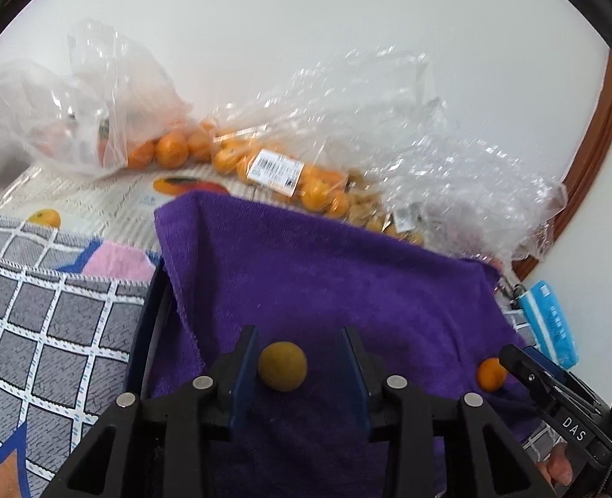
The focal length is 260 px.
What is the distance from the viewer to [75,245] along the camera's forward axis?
14.1 centimetres

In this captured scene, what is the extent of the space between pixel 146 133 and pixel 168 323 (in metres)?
0.171

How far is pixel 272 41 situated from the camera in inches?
10.09

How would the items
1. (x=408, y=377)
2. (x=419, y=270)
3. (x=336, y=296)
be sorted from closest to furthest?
(x=408, y=377) < (x=336, y=296) < (x=419, y=270)

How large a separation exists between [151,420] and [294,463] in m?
0.083

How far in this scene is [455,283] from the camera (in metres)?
0.267

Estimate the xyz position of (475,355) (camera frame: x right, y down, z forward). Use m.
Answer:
(0.168, 0.101, 0.204)

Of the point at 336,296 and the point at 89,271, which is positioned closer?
the point at 89,271

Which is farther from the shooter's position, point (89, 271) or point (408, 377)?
point (408, 377)

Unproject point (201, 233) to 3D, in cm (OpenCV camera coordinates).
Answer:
(-7.2, -1.1, 17.1)

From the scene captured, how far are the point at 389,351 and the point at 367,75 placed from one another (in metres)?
0.273

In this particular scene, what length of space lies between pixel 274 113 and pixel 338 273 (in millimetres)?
191

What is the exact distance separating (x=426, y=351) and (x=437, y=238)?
17.1 centimetres

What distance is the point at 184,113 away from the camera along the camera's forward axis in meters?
0.245

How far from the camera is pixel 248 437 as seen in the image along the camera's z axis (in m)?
0.103

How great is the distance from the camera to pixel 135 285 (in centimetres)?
14.4

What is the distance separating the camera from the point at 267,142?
27.8 centimetres

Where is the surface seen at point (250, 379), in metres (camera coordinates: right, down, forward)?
(-0.021, 0.049, 0.090)

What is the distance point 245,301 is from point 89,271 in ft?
0.375

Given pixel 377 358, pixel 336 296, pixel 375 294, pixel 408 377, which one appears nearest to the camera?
pixel 377 358

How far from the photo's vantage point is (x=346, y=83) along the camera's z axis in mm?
249

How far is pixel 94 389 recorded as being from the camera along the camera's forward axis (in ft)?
0.280

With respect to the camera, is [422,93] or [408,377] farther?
[422,93]
